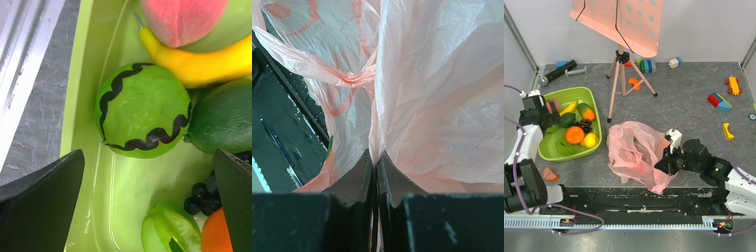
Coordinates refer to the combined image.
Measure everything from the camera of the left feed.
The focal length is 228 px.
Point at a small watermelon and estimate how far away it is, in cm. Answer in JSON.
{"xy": [142, 110], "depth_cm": 16.1}
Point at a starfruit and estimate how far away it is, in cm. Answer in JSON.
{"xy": [172, 231], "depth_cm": 20.3}
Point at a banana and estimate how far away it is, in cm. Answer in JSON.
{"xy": [230, 50], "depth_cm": 20.1}
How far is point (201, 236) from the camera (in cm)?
19.8
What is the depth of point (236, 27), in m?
0.228
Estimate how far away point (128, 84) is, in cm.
16.6
